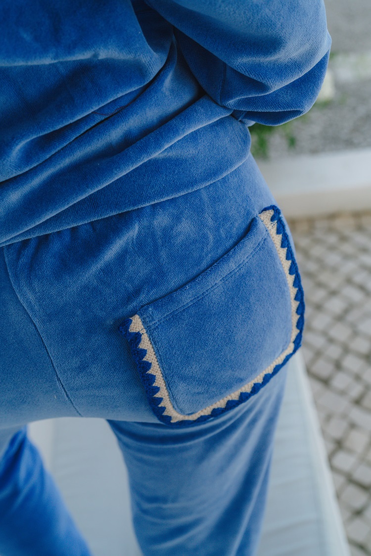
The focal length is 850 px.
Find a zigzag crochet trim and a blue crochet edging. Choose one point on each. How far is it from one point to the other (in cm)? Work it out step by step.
Zigzag crochet trim: at (251, 387), depth ≈ 74.8 cm
Blue crochet edging: at (257, 386), depth ≈ 75.3 cm
Difference in the image plane ≈ 0.6 cm
Depth difference = 75.3 − 74.8 = 0.5 cm
Straight-line distance = √(difference in the image plane² + depth difference²) = √(0.6² + 0.5²) = 0.8 cm
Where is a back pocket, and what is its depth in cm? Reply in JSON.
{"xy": [220, 328], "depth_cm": 69.0}
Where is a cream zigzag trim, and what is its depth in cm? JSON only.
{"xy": [249, 385], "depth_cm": 74.5}
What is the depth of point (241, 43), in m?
0.624
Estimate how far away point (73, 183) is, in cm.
63.5
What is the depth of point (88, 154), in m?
0.643
